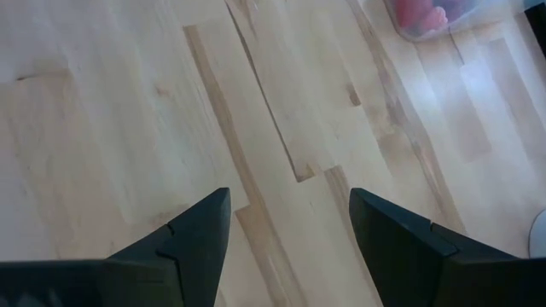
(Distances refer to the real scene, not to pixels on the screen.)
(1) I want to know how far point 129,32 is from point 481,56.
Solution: 36.1 cm
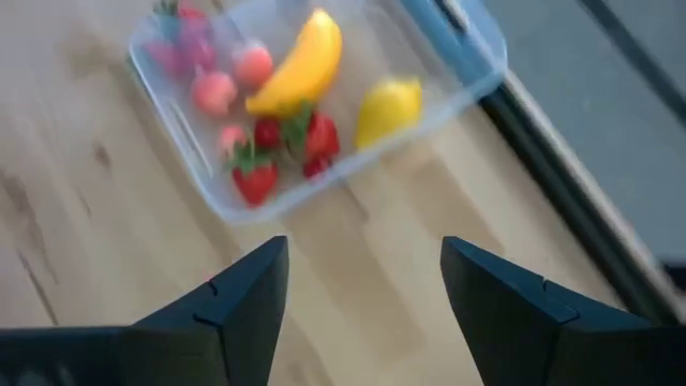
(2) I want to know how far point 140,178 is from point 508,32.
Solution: 127.3 cm
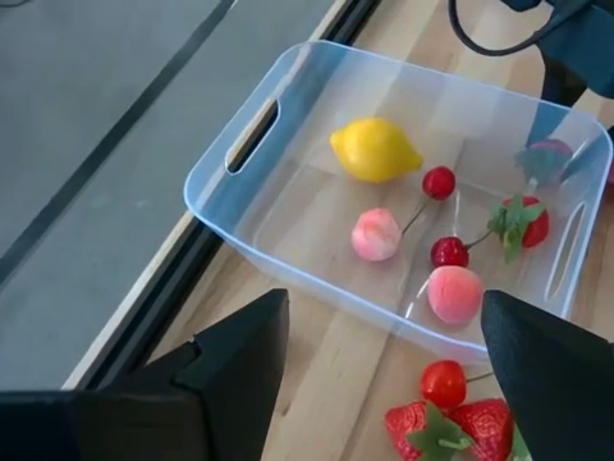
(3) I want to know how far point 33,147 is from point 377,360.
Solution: 170.4 cm
